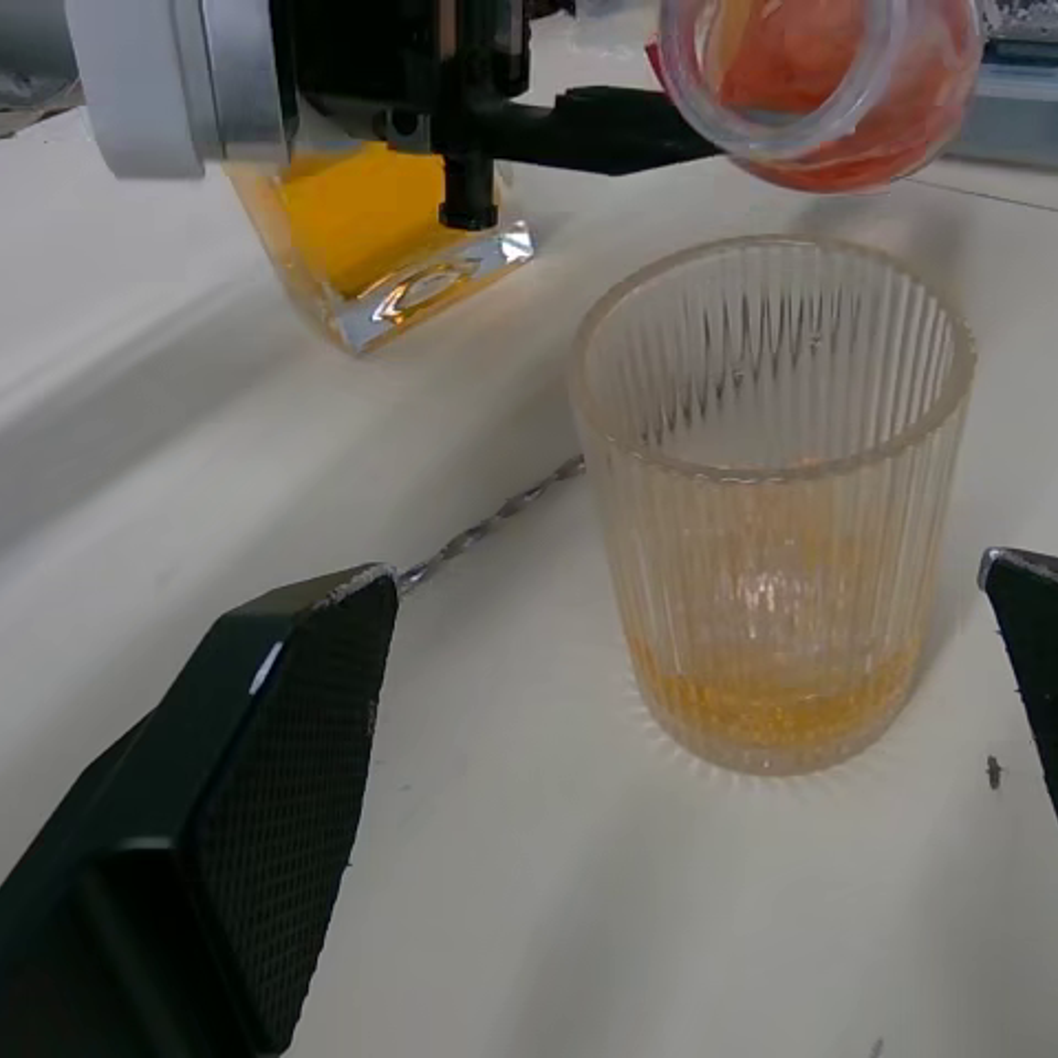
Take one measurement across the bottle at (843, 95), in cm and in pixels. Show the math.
True size ≈ 7.1 cm
Opposite edges: (671, 95), (968, 95)
Size in the image = 968 - 671 = 297 px
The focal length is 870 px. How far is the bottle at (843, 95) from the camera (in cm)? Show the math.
Distance from the camera = focal length × true size / size in the image = 870 × 7.1 / 297 = 20.8 cm
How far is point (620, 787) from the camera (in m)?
0.196
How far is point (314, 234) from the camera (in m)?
0.293
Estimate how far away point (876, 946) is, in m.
0.166
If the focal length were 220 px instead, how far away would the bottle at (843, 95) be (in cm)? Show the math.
Distance from the camera = focal length × true size / size in the image = 220 × 7.1 / 297 = 5.3 cm
